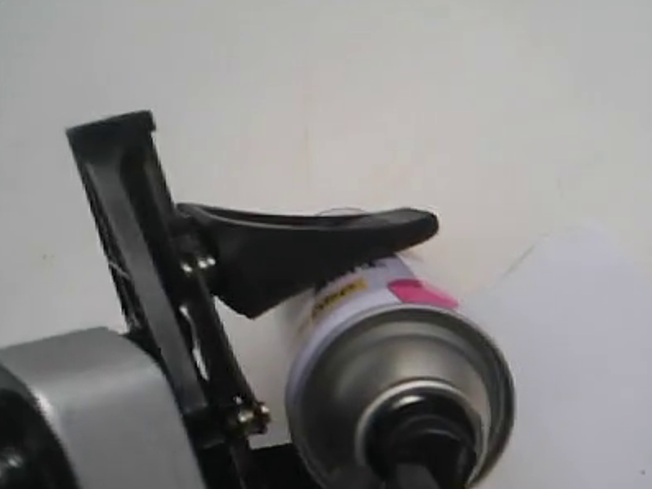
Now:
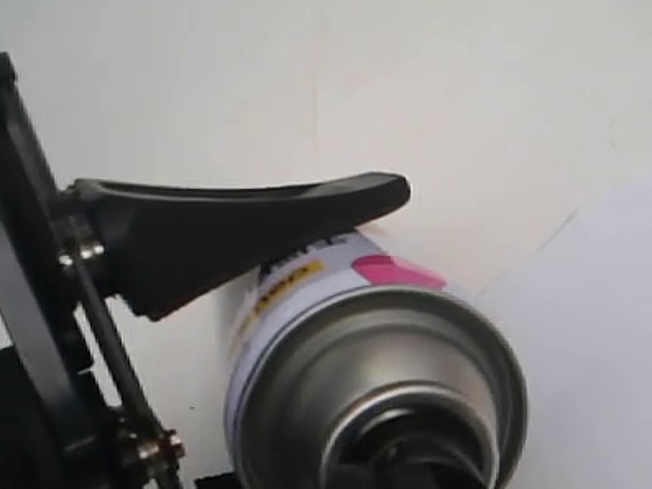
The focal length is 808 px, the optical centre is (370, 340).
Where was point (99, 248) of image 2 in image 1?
[211, 260]
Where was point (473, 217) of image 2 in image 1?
[451, 244]
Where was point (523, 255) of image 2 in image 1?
[493, 276]
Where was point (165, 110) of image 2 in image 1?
[164, 142]
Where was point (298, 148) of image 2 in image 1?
[293, 181]
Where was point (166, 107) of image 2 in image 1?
[166, 139]
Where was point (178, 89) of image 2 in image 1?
[177, 124]
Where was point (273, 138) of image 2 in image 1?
[270, 172]
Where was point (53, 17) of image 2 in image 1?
[46, 50]
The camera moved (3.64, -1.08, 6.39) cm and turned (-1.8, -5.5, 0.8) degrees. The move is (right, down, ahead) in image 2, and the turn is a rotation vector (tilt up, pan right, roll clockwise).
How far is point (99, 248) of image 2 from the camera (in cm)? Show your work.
In image 1: (211, 260)
Lens distortion: small
Corrected for the turn = (211, 260) rotated by (1.8, 5.5, -0.8) degrees = (289, 237)
Parallax in x = 289 - 99 = 190 px
Pixels from centre = 289 - 370 = -81 px
Depth = (focal length × move right - pixels from centre × move ahead) / parallax = (808 × 3.64 - (-81) × 6.39) / 190 = (2941.12 - (-517.59)) / 190 = 3458.71 / 190 = 18.2 cm
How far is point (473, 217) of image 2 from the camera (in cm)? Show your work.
In image 1: (451, 244)
Lens distortion: small
Corrected for the turn = (451, 244) rotated by (1.8, 5.5, -0.8) degrees = (529, 215)
Parallax in x = 529 - 473 = 56 px
Pixels from centre = 529 - 370 = 159 px
Depth = (focal length × move right - pixels from centre × move ahead) / parallax = (808 × 3.64 - 159 × 6.39) / 56 = (2941.12 - 1016.01) / 56 = 1925.11 / 56 = 34.4 cm
